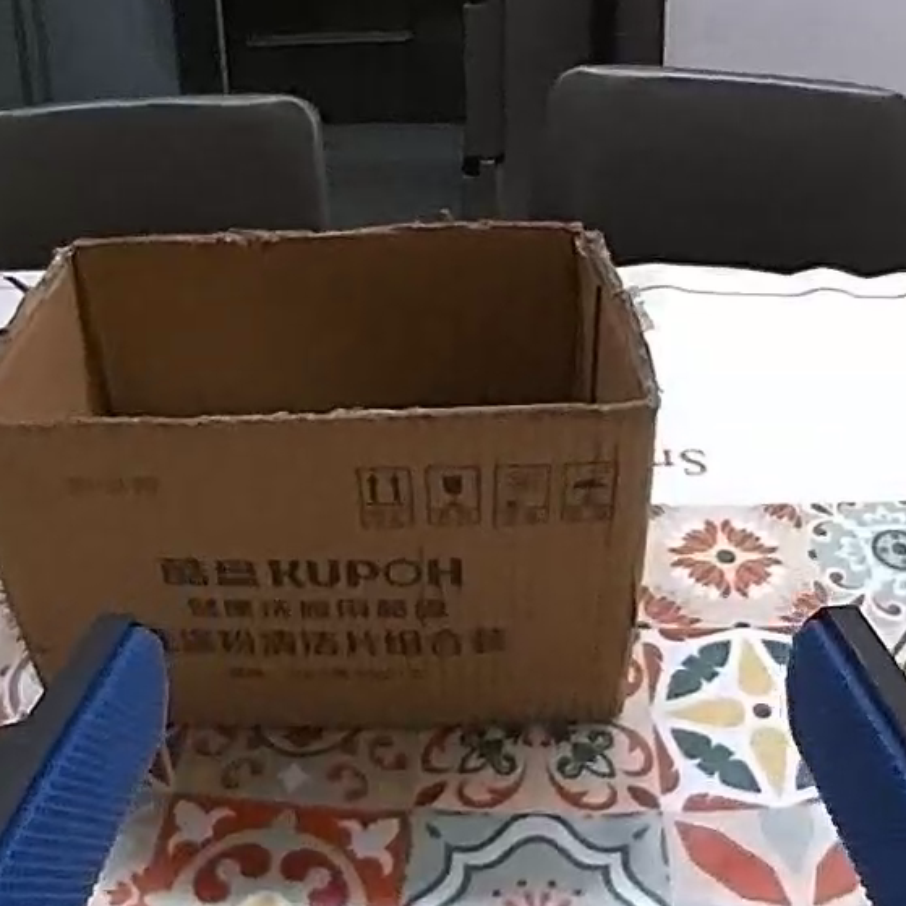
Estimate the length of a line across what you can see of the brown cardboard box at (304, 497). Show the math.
Real size ≈ 20.1 cm
Edges: (304, 234), (304, 723)
Apparent size = 723 − 234 = 489 px
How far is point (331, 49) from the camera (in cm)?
335.1
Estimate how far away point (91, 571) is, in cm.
32.2
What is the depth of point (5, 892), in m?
0.075
